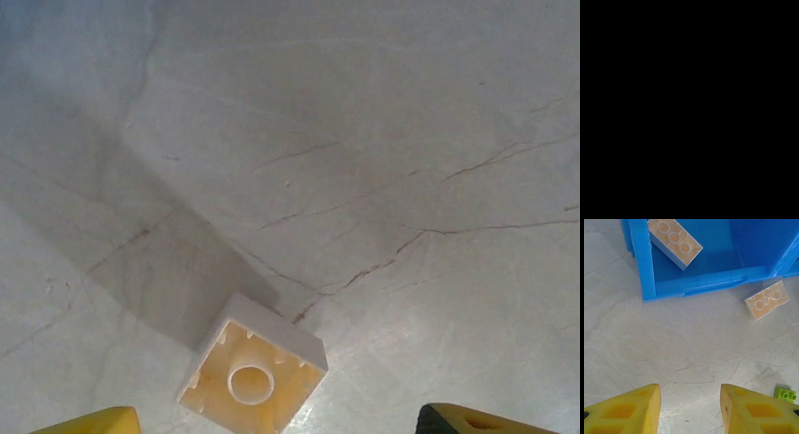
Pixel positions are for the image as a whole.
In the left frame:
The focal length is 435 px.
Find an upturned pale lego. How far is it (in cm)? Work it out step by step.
Position in the image: (252, 383)
Endpoints: (227, 427), (285, 320)
Size in pixels = √((285 - 227)² + (427 - 320)²) = 122 px
True size ≈ 3.5 cm
Depth = focal length × true size / size in pixels = 435 × 3.5 / 122 = 12.5 cm
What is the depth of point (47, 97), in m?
0.12
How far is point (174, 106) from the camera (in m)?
0.12
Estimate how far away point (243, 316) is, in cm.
11.7
